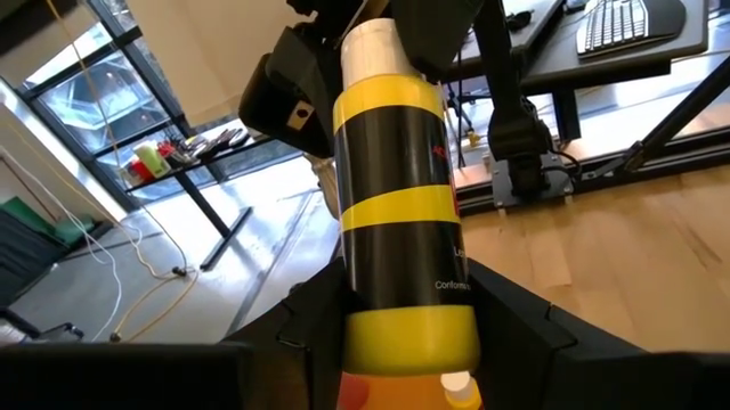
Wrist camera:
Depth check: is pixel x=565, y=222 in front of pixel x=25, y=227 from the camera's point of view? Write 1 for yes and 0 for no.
1
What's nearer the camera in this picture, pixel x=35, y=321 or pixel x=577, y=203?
pixel x=577, y=203
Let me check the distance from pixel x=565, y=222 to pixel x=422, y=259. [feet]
1.9
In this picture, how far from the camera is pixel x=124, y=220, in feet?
15.1
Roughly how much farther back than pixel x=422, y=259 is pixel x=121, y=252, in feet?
12.2
